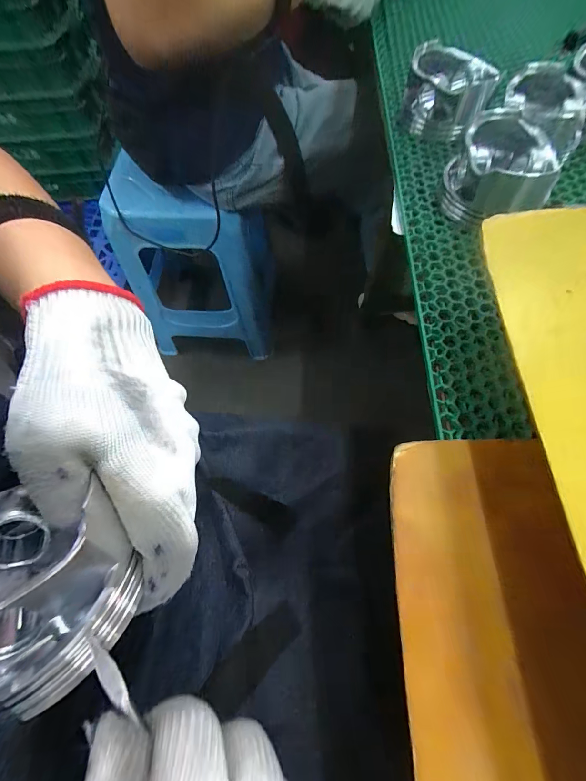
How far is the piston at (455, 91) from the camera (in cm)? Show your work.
Edge pixels: (461, 50), (423, 140)
Real span ≈ 10.1 cm
Span in pixels = √((461 - 423)² + (140 - 50)²) = 98 px
Focal length ≈ 340 px
Distance from the camera = focal length · real span / span in pixels = 340 · 10.1 / 98 = 35.0 cm
